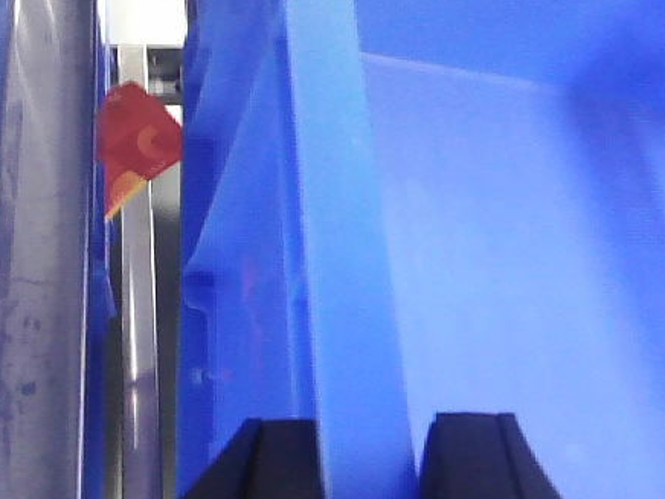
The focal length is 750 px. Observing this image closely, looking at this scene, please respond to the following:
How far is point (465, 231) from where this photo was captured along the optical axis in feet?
1.048

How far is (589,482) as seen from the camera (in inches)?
11.63

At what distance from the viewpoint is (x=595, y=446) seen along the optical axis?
0.967ft

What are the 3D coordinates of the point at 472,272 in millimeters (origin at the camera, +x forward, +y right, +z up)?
(310, 58, -9)

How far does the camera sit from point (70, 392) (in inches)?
11.30

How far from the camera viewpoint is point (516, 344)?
0.305 metres

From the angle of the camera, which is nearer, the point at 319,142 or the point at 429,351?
the point at 319,142

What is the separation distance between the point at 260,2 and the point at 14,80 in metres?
0.203

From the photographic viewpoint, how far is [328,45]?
0.156 m

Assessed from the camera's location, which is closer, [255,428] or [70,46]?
[255,428]

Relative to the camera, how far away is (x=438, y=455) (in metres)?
0.094

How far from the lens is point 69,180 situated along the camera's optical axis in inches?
13.19

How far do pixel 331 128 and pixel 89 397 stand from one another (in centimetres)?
19.6

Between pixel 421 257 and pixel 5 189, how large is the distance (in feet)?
0.586

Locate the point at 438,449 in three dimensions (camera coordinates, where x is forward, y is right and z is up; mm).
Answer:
(95, 13, -26)

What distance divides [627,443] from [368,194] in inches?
8.70

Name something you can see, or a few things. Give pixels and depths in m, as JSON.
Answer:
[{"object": "blue bin", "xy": [536, 299], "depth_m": 0.316}]

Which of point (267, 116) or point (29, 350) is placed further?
point (29, 350)
